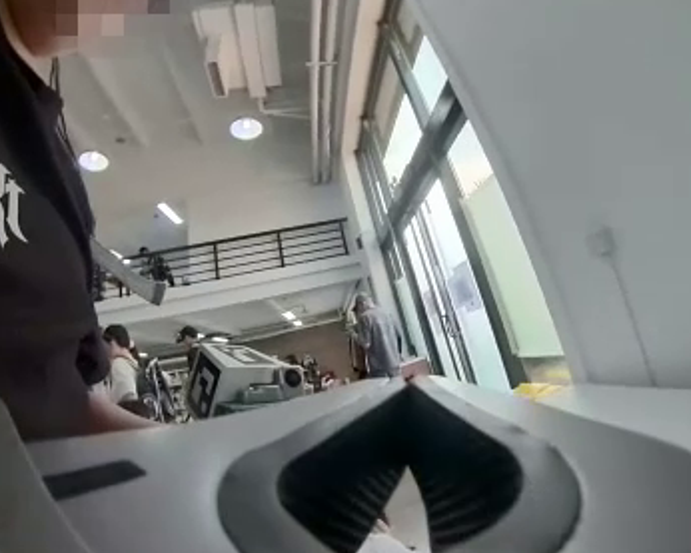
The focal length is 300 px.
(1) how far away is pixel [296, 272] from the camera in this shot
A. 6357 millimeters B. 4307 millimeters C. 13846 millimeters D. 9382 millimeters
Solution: A.
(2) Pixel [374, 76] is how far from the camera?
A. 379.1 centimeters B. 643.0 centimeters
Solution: A.
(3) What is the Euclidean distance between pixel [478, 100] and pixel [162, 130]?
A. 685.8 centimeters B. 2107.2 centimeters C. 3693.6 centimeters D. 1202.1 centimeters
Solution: A.
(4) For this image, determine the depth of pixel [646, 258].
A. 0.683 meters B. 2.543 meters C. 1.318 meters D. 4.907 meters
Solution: A.
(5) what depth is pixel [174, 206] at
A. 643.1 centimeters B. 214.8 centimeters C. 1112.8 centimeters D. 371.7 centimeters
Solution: A.
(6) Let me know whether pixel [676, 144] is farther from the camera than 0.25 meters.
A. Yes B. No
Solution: A.
